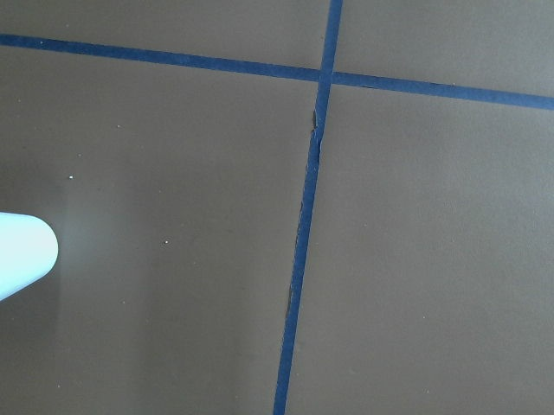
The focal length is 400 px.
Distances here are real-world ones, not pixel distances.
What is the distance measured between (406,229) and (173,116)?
0.219 meters

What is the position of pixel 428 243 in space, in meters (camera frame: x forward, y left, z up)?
(0.336, -0.126, -0.031)

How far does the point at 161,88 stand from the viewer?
1.117 ft

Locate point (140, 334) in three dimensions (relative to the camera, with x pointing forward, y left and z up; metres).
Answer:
(0.351, 0.121, -0.112)

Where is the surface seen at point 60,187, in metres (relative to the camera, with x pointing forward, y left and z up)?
(0.349, 0.190, 0.017)

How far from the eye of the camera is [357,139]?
13.17 inches

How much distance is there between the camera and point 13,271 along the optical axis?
282 millimetres

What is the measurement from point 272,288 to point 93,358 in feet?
0.562

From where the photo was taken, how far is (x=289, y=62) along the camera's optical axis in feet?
1.097

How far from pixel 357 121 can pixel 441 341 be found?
0.200 metres

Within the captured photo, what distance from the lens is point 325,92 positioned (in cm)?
33.4

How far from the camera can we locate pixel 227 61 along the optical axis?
337 mm

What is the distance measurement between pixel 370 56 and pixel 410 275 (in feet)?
0.609

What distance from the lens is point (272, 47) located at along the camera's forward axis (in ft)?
1.097

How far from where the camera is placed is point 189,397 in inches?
13.85

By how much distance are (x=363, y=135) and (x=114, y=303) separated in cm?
26.0

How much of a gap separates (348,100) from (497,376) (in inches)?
10.44

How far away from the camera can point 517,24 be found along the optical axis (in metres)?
0.324
